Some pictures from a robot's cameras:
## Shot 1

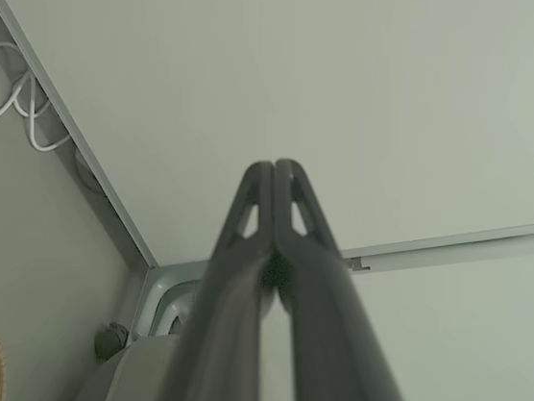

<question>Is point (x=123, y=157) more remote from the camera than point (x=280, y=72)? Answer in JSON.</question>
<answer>{"value": true}</answer>
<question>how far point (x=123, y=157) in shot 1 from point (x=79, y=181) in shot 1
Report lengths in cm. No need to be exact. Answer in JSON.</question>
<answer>{"value_cm": 14}</answer>
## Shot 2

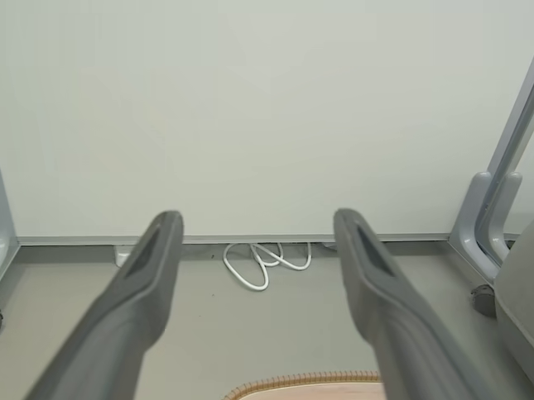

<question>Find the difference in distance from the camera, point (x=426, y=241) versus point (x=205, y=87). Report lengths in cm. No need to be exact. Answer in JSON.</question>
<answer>{"value_cm": 26}</answer>
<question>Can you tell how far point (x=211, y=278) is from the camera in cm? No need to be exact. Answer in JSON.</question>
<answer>{"value_cm": 83}</answer>
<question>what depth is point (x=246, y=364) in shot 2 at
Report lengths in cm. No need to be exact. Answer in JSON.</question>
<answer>{"value_cm": 66}</answer>
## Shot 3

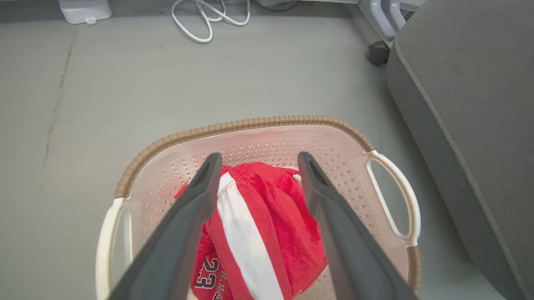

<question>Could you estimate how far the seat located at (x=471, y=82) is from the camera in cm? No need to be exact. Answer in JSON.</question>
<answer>{"value_cm": 30}</answer>
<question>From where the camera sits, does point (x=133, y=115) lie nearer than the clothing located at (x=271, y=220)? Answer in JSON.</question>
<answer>{"value": false}</answer>
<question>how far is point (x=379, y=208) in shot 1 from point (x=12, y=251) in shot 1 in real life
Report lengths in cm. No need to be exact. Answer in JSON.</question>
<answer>{"value_cm": 60}</answer>
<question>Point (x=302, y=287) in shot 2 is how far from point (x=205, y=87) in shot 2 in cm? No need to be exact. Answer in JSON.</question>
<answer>{"value_cm": 44}</answer>
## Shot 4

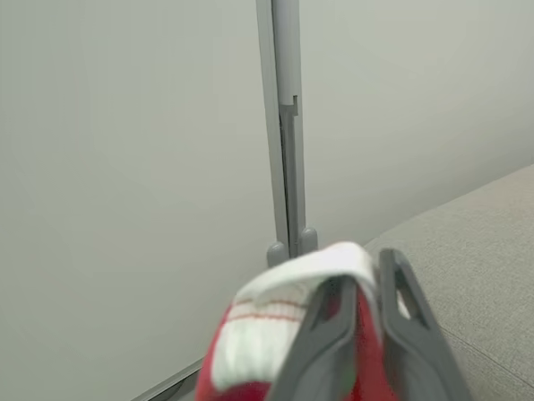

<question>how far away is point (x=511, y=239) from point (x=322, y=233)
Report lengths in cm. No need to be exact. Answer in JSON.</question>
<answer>{"value_cm": 43}</answer>
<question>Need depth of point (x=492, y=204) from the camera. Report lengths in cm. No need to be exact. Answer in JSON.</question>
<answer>{"value_cm": 65}</answer>
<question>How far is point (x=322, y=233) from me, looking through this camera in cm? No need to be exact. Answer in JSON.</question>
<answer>{"value_cm": 91}</answer>
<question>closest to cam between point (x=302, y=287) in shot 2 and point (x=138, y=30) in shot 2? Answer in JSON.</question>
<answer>{"value": "point (x=138, y=30) in shot 2"}</answer>
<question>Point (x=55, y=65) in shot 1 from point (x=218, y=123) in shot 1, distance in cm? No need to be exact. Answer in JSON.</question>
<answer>{"value_cm": 27}</answer>
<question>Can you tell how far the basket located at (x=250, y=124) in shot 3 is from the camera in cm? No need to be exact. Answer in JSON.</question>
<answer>{"value_cm": 23}</answer>
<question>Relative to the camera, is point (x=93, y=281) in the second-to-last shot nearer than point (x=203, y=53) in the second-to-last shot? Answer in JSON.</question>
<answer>{"value": true}</answer>
